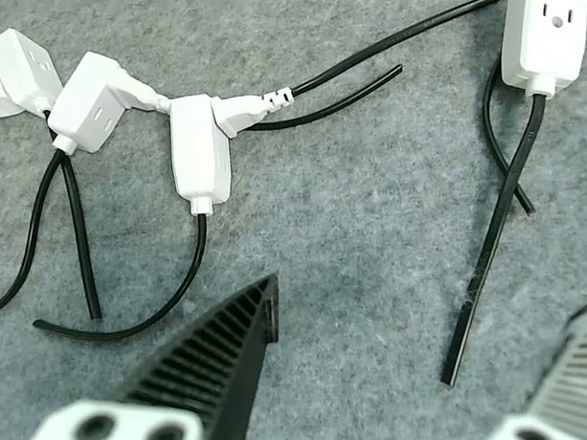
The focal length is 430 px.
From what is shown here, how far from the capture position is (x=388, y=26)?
0.231 m

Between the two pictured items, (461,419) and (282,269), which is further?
(282,269)

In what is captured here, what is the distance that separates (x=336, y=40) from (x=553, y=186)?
13.0cm

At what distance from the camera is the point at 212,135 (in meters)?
0.198

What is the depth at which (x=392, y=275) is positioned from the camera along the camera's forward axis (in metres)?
0.186

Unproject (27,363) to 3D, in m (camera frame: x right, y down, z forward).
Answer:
(-0.129, 0.070, 0.211)

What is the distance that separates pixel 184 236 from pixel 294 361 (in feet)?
0.268

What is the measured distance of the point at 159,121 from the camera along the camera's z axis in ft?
0.801

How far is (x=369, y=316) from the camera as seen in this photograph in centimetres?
18.3

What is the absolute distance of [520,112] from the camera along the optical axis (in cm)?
19.8

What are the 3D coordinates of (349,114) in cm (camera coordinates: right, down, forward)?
(2.8, -5.3, 21.7)

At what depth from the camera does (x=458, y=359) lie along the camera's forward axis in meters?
0.168

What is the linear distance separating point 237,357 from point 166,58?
0.213 meters

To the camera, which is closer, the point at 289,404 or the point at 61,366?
the point at 289,404

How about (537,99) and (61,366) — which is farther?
(61,366)

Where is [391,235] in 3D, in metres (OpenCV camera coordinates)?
(0.043, 0.007, 0.192)

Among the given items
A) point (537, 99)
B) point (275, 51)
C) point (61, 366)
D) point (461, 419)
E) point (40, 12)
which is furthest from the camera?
point (40, 12)

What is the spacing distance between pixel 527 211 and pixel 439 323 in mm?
60

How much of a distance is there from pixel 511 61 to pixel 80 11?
0.267 m

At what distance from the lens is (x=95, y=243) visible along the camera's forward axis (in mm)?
226

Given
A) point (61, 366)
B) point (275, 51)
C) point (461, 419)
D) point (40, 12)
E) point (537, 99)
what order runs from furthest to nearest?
1. point (40, 12)
2. point (275, 51)
3. point (61, 366)
4. point (537, 99)
5. point (461, 419)

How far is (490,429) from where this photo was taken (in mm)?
160

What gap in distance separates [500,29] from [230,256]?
0.569 ft
